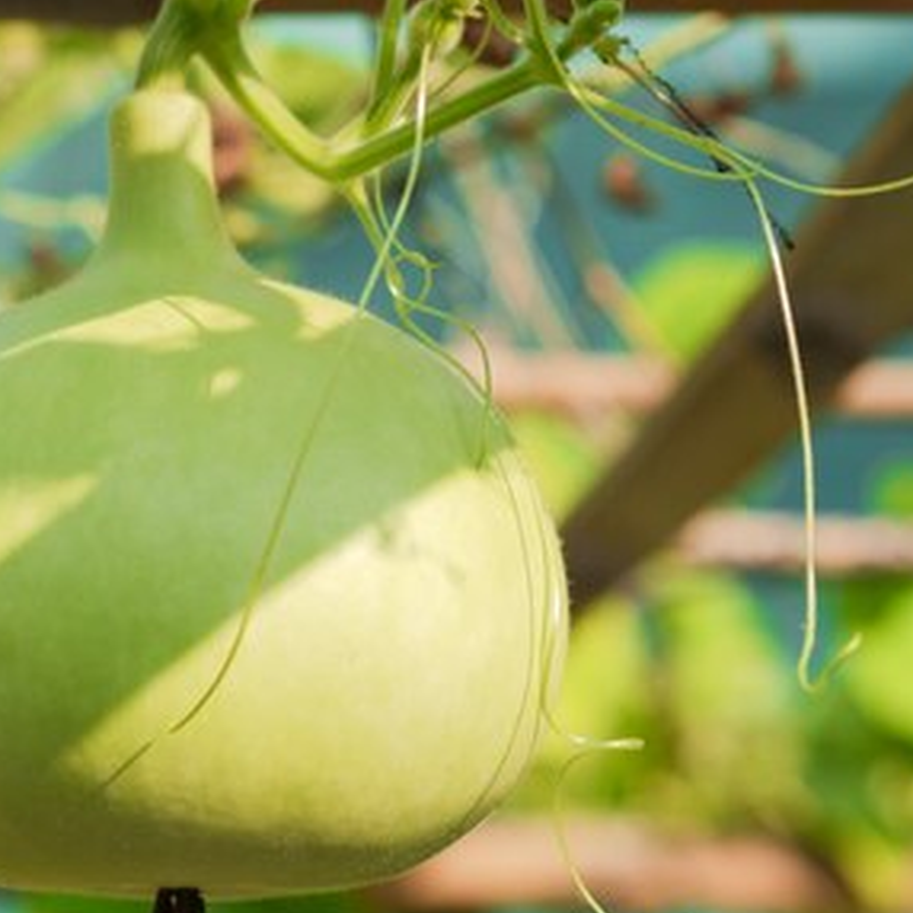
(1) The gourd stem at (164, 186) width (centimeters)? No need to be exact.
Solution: 2 centimeters
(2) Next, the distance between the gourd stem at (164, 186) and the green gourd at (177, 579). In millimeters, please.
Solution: 129 millimeters
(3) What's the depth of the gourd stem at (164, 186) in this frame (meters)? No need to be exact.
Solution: 0.96 meters
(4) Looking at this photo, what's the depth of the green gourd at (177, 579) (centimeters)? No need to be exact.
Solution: 87 centimeters
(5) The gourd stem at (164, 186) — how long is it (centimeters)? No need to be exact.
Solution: 4 centimeters
